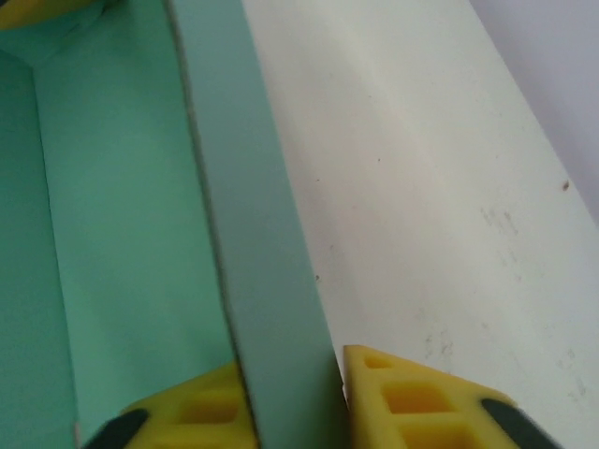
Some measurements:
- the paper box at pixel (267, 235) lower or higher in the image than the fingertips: higher
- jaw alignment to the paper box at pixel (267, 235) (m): left by 0.01; up by 0.04
